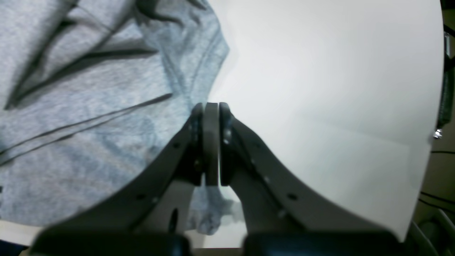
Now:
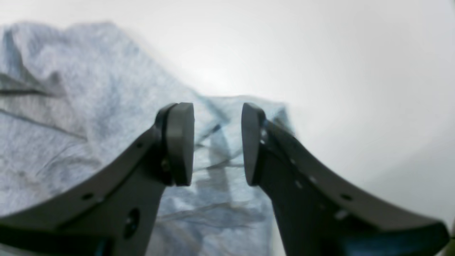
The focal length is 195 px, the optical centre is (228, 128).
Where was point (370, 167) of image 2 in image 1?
[318, 53]
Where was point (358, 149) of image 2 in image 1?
[301, 32]
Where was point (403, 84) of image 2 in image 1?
out of view
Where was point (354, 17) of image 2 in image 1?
out of view
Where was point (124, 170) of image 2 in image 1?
on the gripper
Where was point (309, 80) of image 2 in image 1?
out of view
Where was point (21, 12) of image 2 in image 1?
out of view
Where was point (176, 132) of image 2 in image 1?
moved
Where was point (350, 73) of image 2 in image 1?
out of view
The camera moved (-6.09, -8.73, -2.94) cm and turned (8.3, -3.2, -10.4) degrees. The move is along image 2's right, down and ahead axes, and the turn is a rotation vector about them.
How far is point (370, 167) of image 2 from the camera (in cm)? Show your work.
Same point in image 1: (318, 53)
Lens distortion: small
With the camera's turn undone = (318, 53) rotated by (-8.3, 3.2, 10.4) degrees = (337, 100)
Disparity in y = 100 - 167 = -67 px
Pixels from centre = 100 - 128 = -28 px
Depth = (focal length × move down - pixels from centre × move ahead) / disparity = (195 × (-8.73) - (-28) × (-2.94)) / (-67) = (-1702.35 - 82.32) / (-67) = -1784.67 / (-67) = 26.6 cm
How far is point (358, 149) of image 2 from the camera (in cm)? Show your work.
Same point in image 1: (301, 32)
Lens distortion: small
With the camera's turn undone = (301, 32) rotated by (-8.3, 3.2, 10.4) degrees = (323, 78)
Disparity in y = 78 - 149 = -71 px
Pixels from centre = 78 - 128 = -50 px
Depth = (focal length × move down - pixels from centre × move ahead) / disparity = (195 × (-8.73) - (-50) × (-2.94)) / (-71) = (-1702.35 - 147) / (-71) = -1849.35 / (-71) = 26.0 cm
